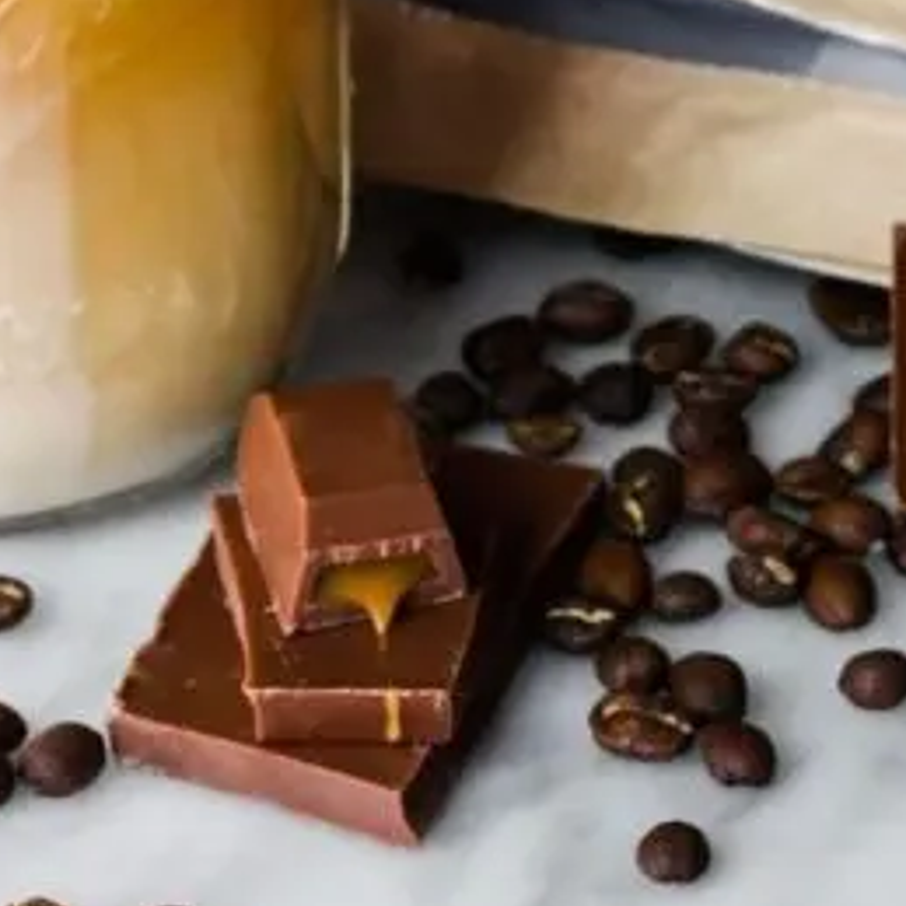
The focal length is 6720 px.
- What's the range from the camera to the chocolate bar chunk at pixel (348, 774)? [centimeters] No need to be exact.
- 66 cm or so.
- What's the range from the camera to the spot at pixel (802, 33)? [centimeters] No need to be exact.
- 74 cm or so.
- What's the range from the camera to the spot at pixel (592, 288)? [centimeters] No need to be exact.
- 73 cm or so.
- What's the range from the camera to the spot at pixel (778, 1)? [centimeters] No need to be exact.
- 73 cm or so.
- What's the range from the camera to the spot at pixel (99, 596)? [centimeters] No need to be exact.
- 69 cm or so.
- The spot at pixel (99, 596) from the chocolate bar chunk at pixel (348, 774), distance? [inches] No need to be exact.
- I'd say 2 in.
